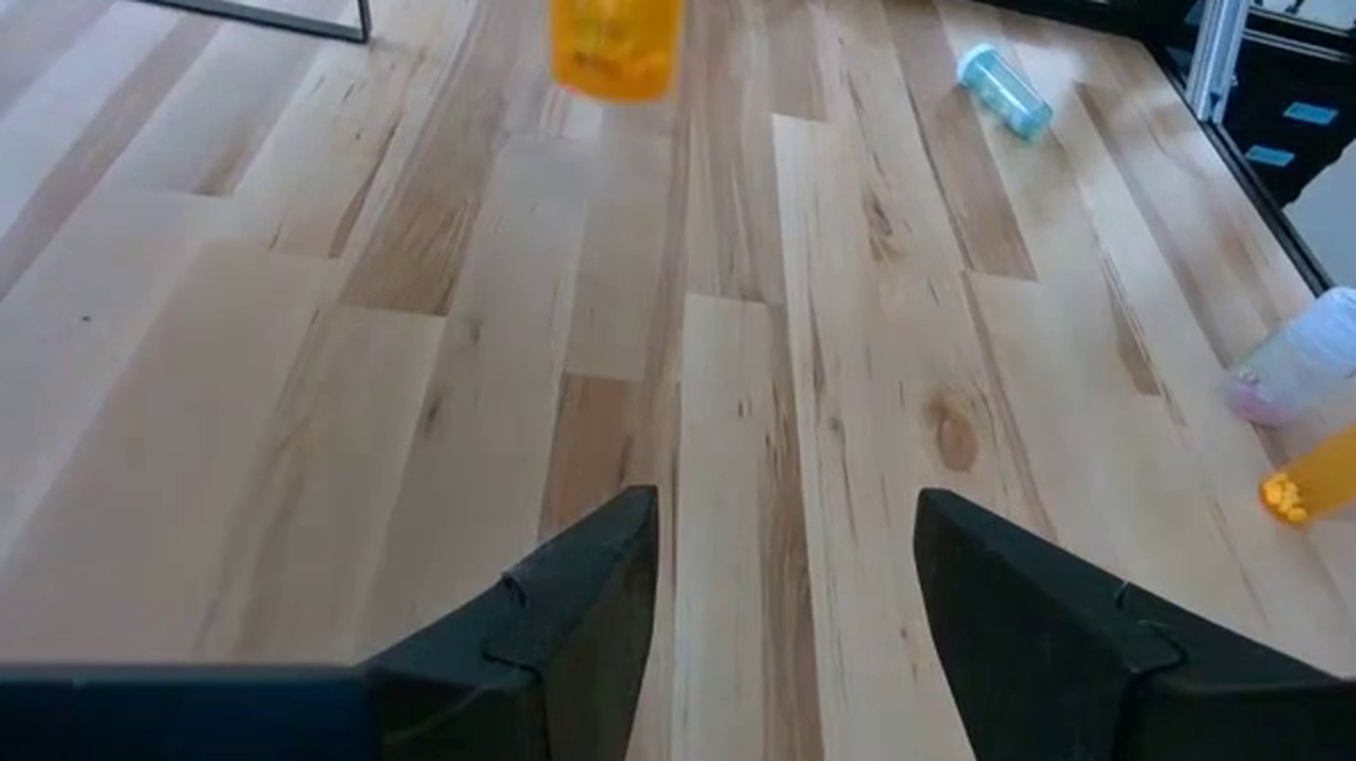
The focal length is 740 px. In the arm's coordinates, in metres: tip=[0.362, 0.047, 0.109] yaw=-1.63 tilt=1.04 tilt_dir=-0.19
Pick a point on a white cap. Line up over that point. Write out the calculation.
White cap: at (1345, 331)
Where the gripper would land: (678, 741)
Offset right in the picture ≈ 0.259 m
Offset up in the picture ≈ 0.153 m
Picture right, in the arm's axes = (cos(yaw), sin(yaw)) = (cos(-1.63), sin(-1.63)) = (-0.059, -0.998)
Picture up, in the arm's axes = (-sin(yaw), cos(yaw)) = (0.998, -0.059)
Move = offset right * picture right + offset up * picture up = 0.259 * (-0.059, -0.998) + 0.153 * (0.998, -0.059) = (0.137, -0.268) m
New position = tip + move = (0.362, 0.047) + (0.137, -0.268) = (0.499, -0.221) m
Distance to move = sqrt(0.137^2 + (-0.268)^2) = 0.301 m
Lined up to begin with (within 0.02 m)? 0.301 >= 0.02, so no
